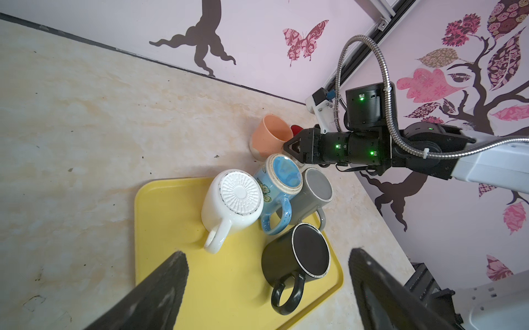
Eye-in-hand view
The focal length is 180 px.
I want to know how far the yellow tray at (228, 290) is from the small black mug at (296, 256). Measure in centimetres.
12.1
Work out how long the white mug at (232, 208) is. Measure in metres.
0.111
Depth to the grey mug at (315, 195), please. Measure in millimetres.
353
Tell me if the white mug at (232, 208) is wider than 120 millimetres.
No
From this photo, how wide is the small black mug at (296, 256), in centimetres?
11.8
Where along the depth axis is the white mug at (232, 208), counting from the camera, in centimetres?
27.6
